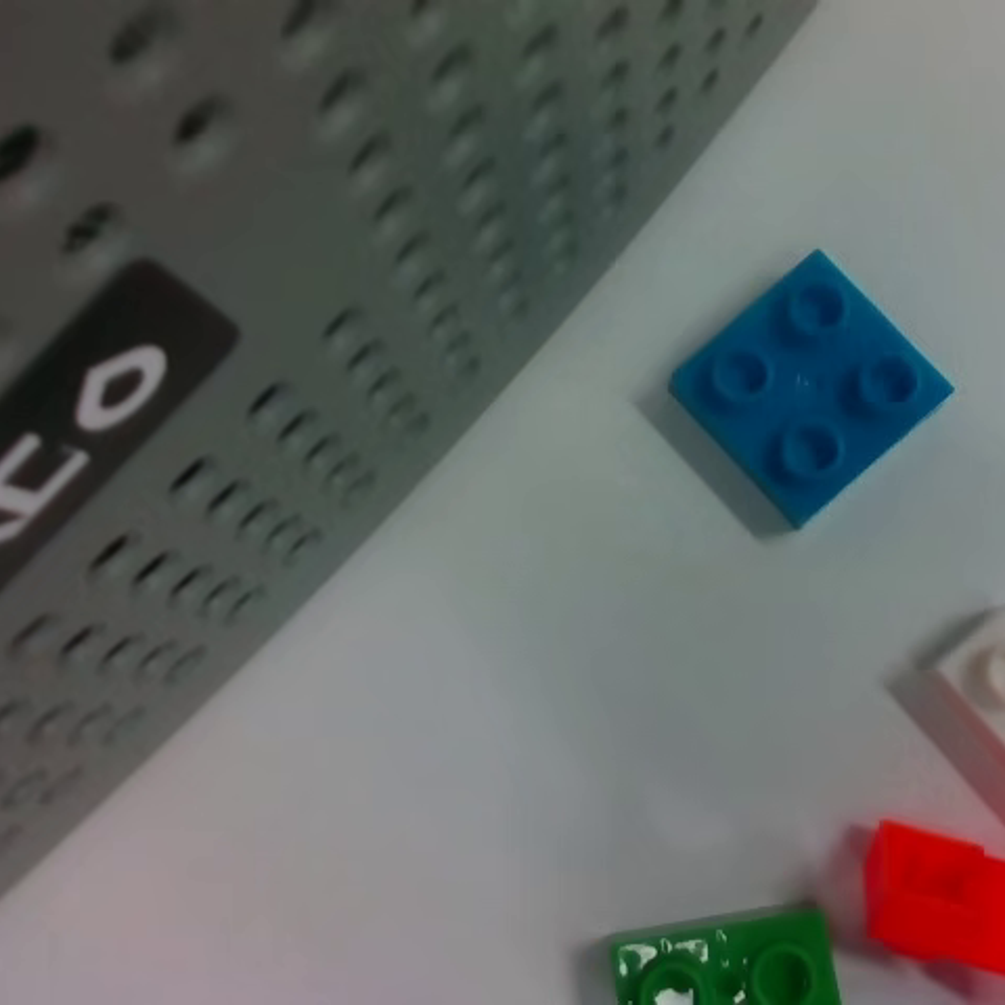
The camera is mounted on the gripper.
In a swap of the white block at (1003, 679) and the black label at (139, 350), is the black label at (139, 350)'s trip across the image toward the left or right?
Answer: right
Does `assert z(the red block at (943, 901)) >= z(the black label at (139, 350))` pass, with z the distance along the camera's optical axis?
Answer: yes
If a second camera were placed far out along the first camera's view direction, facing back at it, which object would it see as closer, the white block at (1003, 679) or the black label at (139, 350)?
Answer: the white block
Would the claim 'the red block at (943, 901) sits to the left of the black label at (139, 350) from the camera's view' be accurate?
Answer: no
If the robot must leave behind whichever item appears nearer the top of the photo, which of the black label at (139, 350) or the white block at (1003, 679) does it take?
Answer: the white block
